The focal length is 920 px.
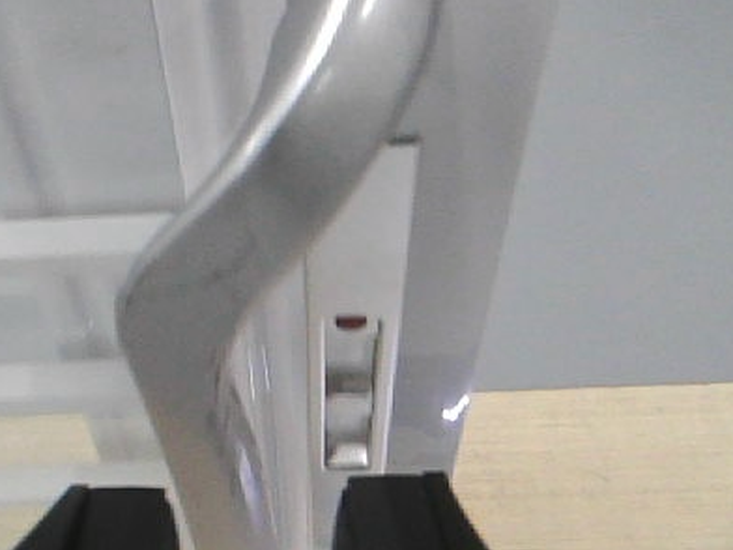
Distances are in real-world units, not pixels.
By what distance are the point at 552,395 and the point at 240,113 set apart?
1.14 meters

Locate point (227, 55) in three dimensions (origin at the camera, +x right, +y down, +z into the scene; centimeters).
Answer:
(-3.4, -5.4, 22.7)

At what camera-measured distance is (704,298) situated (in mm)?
1449

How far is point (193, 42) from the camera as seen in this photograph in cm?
22.6

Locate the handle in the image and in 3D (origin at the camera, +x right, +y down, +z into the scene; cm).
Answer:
(197, 311), at (-3.1, 0.7, 16.7)

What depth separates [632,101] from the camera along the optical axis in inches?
68.34

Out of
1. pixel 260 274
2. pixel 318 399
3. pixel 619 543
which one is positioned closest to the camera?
pixel 260 274

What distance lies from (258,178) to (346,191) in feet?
0.05

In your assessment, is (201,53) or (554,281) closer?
(201,53)

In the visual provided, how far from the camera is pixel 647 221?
155.5 cm

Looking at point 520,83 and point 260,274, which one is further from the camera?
point 520,83

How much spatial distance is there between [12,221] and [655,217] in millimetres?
1421

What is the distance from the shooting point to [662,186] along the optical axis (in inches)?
63.39

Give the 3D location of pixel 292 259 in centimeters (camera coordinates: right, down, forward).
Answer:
(-1.2, -0.3, 15.5)

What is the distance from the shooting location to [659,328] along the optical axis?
55.40 inches

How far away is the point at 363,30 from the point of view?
13.9 cm

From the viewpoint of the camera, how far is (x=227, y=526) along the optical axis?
0.24 m

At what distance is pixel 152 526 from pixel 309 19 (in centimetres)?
7.9

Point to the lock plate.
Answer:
(352, 391)
